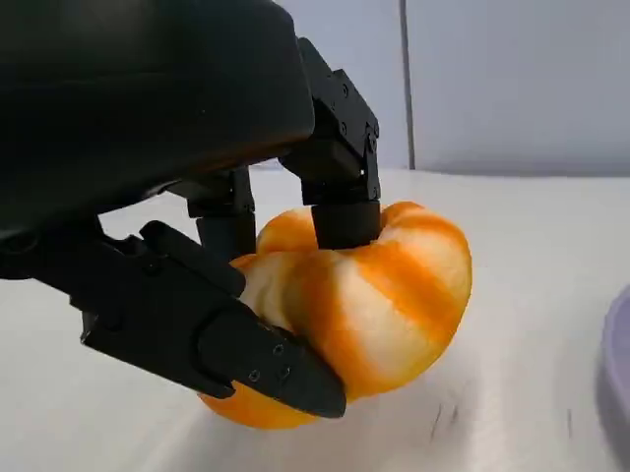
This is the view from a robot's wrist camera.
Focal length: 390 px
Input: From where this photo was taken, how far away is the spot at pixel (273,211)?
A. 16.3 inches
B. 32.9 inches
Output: A
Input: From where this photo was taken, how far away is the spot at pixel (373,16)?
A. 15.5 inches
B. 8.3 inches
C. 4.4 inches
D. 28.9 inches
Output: A
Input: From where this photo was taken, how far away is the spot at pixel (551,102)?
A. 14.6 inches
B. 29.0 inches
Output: A
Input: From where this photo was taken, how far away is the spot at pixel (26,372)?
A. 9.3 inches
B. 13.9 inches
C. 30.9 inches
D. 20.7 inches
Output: A
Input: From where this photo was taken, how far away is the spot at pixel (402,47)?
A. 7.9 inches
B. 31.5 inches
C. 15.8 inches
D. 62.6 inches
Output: C
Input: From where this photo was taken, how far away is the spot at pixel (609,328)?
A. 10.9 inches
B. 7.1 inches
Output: B
